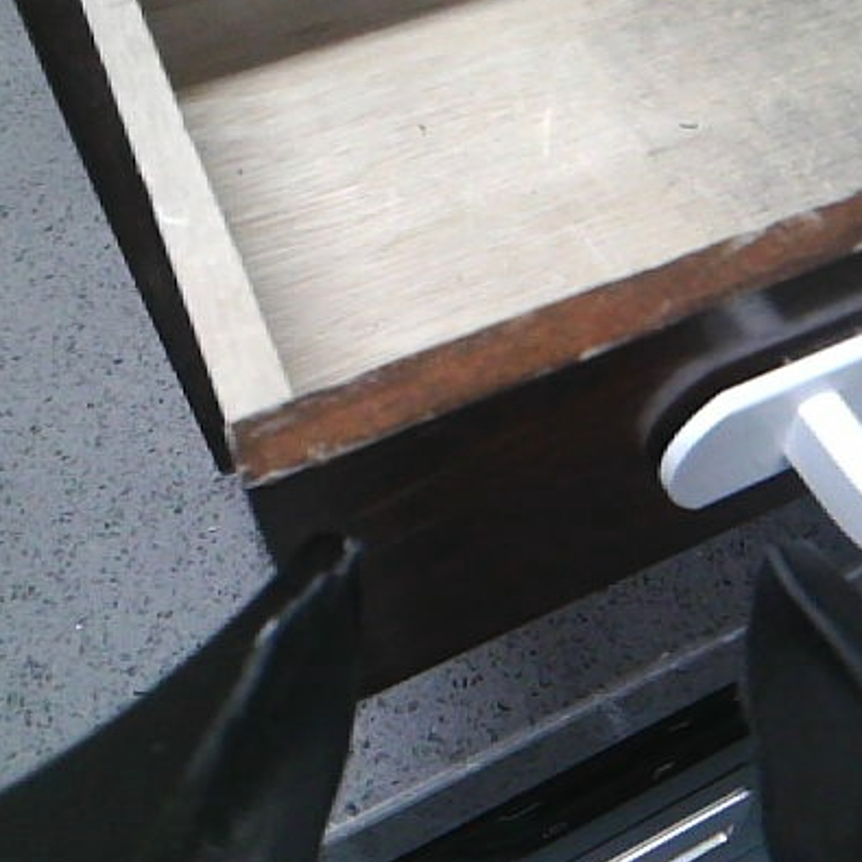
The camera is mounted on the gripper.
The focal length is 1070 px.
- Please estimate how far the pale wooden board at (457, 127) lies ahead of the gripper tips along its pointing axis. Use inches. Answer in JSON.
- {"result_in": 6.6}
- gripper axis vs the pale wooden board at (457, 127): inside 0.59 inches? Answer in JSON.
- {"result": false}
